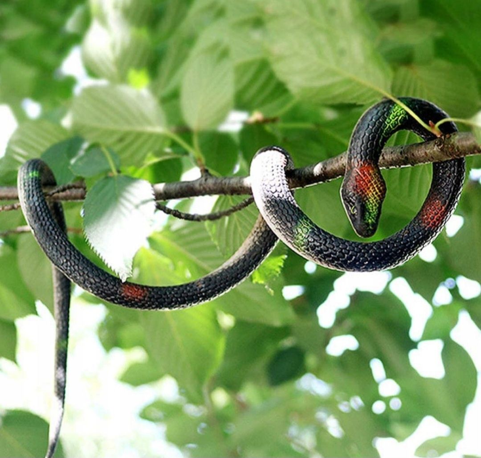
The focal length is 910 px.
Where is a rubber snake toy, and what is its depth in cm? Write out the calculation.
Pixel: (263, 229)
Edge pixels: (55, 286), (462, 168)
Size in the image = √((462 - 55)² + (286 - 168)²) = 424 px
Physical size ≈ 23.4 cm
Depth = focal length × physical size / size in the image = 910 × 23.4 / 424 = 50.2 cm
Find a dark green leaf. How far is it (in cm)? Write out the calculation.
Pixel: (118, 220)
Edge pixels: (121, 278), (122, 175)
Size in the image = √((122 - 121)² + (278 - 175)²) = 103 px
Physical size ≈ 6.1 cm
Depth = focal length × physical size / size in the image = 910 × 6.1 / 103 = 53.9 cm
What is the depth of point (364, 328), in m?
1.069
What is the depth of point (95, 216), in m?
0.541
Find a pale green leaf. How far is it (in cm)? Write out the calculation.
Pixel: (208, 259)
Edge pixels: (162, 232), (284, 323)
Size in the image = √((284 - 162)² + (323 - 232)²) = 152 px
Physical size ≈ 12.4 cm
Depth = focal length × physical size / size in the image = 910 × 12.4 / 152 = 74.2 cm
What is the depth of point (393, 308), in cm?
104.0
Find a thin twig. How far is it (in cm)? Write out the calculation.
Pixel: (206, 216)
Edge pixels: (158, 209), (253, 200)
Size in the image = √((253 - 158)² + (209 - 200)²) = 95 px
Physical size ≈ 6.0 cm
Depth = focal length × physical size / size in the image = 910 × 6.0 / 95 = 57.5 cm
